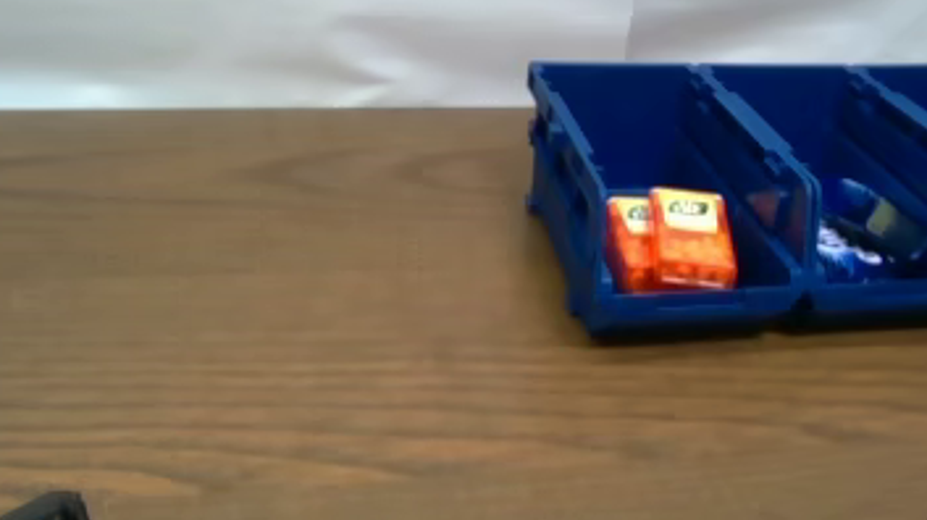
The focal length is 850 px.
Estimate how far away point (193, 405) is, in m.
0.348
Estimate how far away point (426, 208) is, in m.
0.496
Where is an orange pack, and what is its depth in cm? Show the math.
Pixel: (691, 219)
Endpoints: (652, 241), (731, 236)
Span in pixels = sqrt((731 - 652)**2 + (241 - 236)**2) = 79 px
Physical span ~ 3.7 cm
Distance from the camera = focal length * physical span / span in pixels = 850 * 3.7 / 79 = 39.8 cm
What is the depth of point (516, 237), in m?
0.475
